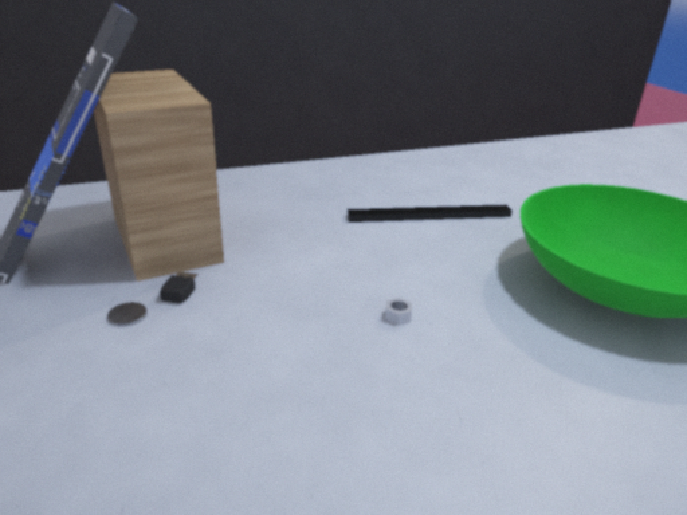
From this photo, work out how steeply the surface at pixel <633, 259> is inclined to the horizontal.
3°
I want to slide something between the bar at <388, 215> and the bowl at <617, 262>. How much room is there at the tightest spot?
5 cm
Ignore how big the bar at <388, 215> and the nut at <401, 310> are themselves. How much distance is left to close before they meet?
12 cm
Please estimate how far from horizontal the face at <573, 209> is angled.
55°
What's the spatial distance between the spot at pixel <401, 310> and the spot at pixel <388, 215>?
13 cm
